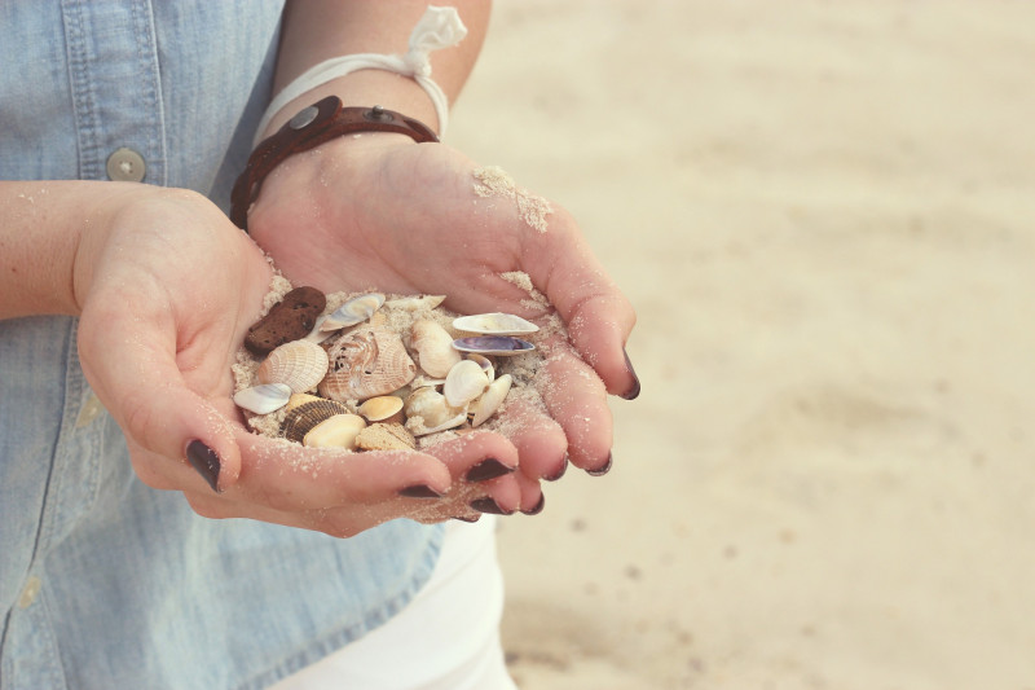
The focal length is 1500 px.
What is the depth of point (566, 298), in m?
0.486
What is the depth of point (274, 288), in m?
0.526
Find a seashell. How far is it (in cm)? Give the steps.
Location: (366, 365)
Endpoints: (320, 383), (406, 354)
Apparent size = √((406 - 320)² + (383 - 354)²) = 91 px
Physical size ≈ 3.1 cm
Distance from the camera = focal length · physical size / apparent size = 1500 · 3.1 / 91 = 51.1 cm
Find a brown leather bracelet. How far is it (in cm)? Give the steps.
Location: (311, 137)
Endpoints: (230, 194), (414, 119)
Apparent size = √((414 - 230)² + (194 - 119)²) = 199 px
Physical size ≈ 7.0 cm
Distance from the camera = focal length · physical size / apparent size = 1500 · 7.0 / 199 = 52.8 cm
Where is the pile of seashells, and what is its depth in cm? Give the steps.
Location: (375, 370)
Endpoints: (236, 378), (533, 350)
Apparent size = √((533 - 236)² + (378 - 350)²) = 298 px
Physical size ≈ 10.1 cm
Distance from the camera = focal length · physical size / apparent size = 1500 · 10.1 / 298 = 50.8 cm
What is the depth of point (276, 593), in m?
0.537
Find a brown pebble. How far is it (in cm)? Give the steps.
Location: (286, 321)
Endpoints: (249, 350), (322, 293)
Apparent size = √((322 - 249)² + (350 - 293)²) = 93 px
Physical size ≈ 3.2 cm
Distance from the camera = focal length · physical size / apparent size = 1500 · 3.2 / 93 = 51.6 cm
